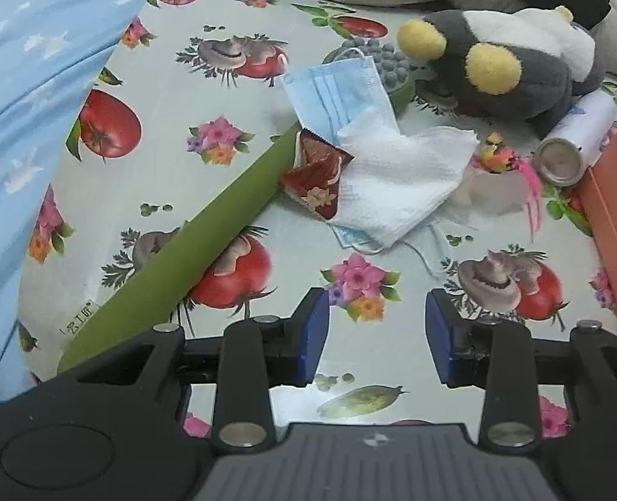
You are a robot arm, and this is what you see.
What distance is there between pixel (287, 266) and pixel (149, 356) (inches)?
9 in

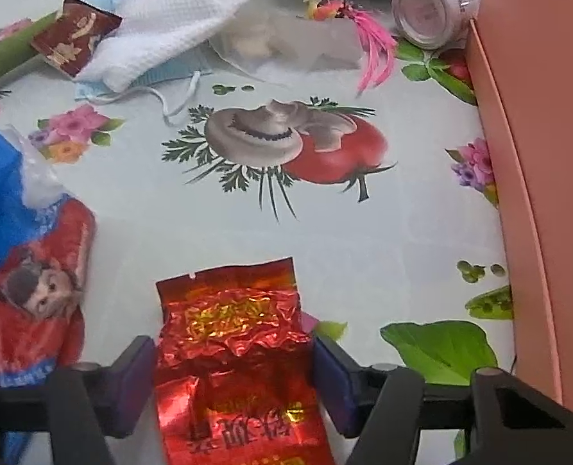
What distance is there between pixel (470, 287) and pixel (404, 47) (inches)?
9 in

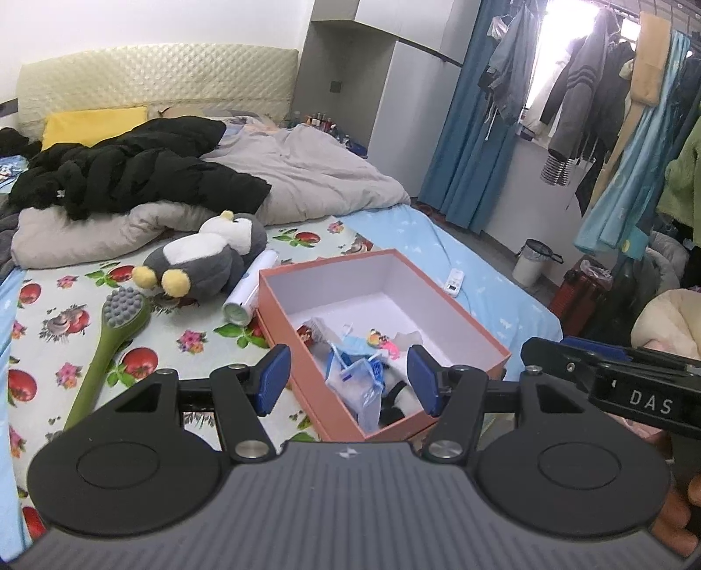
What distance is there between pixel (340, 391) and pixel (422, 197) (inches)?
102 in

